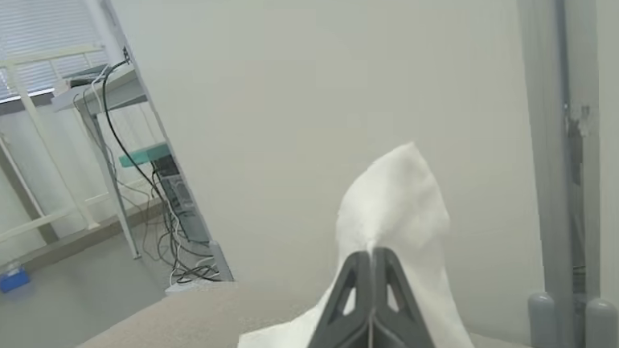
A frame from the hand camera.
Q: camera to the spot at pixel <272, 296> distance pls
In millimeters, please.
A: 500 mm
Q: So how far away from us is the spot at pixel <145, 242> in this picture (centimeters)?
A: 231.4 cm
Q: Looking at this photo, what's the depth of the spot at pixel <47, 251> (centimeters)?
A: 230.3 cm
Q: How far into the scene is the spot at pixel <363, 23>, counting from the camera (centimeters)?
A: 58.3 cm
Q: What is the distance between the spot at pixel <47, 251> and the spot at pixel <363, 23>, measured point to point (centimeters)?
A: 237.2 cm
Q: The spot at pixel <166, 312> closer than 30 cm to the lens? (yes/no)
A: No
